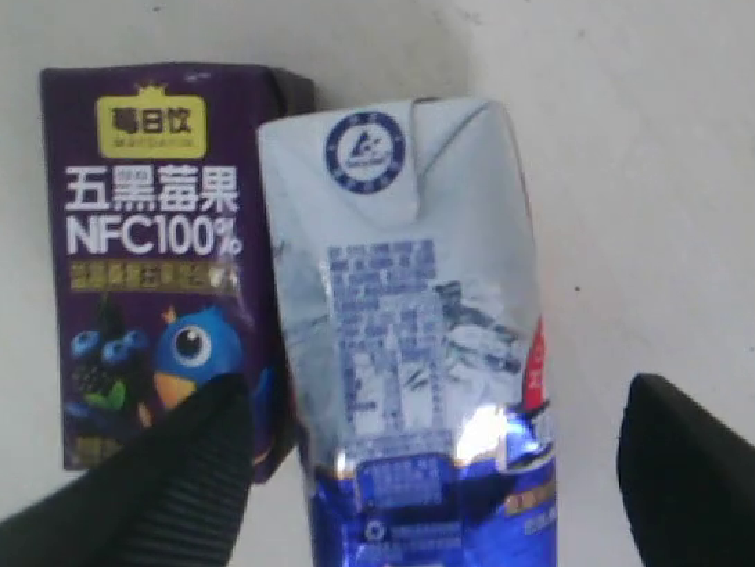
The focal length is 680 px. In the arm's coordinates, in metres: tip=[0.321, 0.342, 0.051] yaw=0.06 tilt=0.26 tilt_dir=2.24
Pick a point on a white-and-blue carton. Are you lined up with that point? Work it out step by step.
White-and-blue carton: pixel (409, 354)
Going straight down, the gripper lands at: (439, 414)
Error right in the picture ≈ -0.005 m
Error up in the picture ≈ 0.010 m
Picture right, in the arm's axes = (cos(yaw), sin(yaw)) = (cos(0.06), sin(0.06)) = (0.998, 0.060)
Picture up, in the arm's axes = (-sin(yaw), cos(yaw)) = (-0.060, 0.998)
Move = error right × picture right + error up × picture up = -0.005 × (0.998, 0.060) + 0.010 × (-0.060, 0.998) = (-0.006, 0.010) m
Goal = tip + move = (0.321, 0.342) + (-0.006, 0.010) = (0.315, 0.352) m
Length of the move = √((-0.006)² + 0.010²) = 0.012 m
Lined up (within 0.02 m)? 0.012 < 0.02, so yes
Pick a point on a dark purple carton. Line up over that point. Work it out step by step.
Dark purple carton: pixel (146, 255)
Going straight down, the gripper lands at: (439, 414)
Error right in the picture ≈ -0.064 m
Error up in the picture ≈ 0.024 m
Picture right, in the arm's axes = (cos(yaw), sin(yaw)) = (cos(0.06), sin(0.06)) = (0.998, 0.060)
Picture up, in the arm's axes = (-sin(yaw), cos(yaw)) = (-0.060, 0.998)
Move = error right × picture right + error up × picture up = -0.064 × (0.998, 0.060) + 0.024 × (-0.060, 0.998) = (-0.065, 0.020) m
Goal = tip + move = (0.321, 0.342) + (-0.065, 0.020) = (0.256, 0.362) m
Length of the move = √((-0.065)² + 0.020²) = 0.068 m
Lined up to begin with (within 0.02 m)? 0.068 ≥ 0.02, so no
